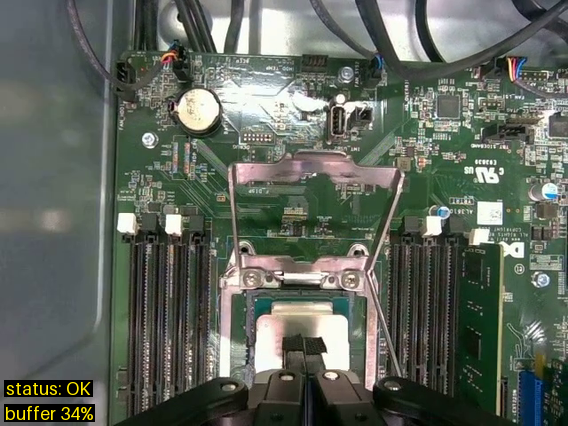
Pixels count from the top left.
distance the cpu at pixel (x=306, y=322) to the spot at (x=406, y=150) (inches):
4
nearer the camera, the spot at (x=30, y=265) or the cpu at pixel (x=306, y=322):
spot at (x=30, y=265)
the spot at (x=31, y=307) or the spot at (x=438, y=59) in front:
spot at (x=31, y=307)
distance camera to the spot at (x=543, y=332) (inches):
7
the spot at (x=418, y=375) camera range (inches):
7
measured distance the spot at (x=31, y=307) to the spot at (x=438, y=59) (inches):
8
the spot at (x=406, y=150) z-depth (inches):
7
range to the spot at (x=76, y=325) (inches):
6
